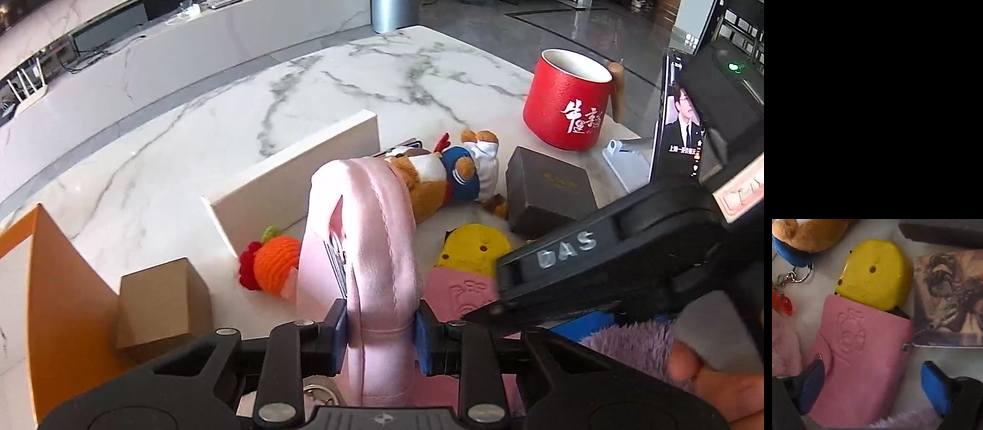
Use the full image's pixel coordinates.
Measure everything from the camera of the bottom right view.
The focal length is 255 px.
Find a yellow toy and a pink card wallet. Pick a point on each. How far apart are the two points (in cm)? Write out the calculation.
Yellow toy: pixel (874, 276), depth ≈ 18.3 cm
Pink card wallet: pixel (860, 345), depth ≈ 17.9 cm
Gap across the image ≈ 5.1 cm
Depth gap = 18.3 - 17.9 = 0.4 cm
Straight-line distance = √(gap across the image² + depth gap²) = √(5.1² + 0.4²) = 5.1 cm
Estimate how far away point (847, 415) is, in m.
0.176
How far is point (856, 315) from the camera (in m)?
0.183
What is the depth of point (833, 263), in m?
0.232
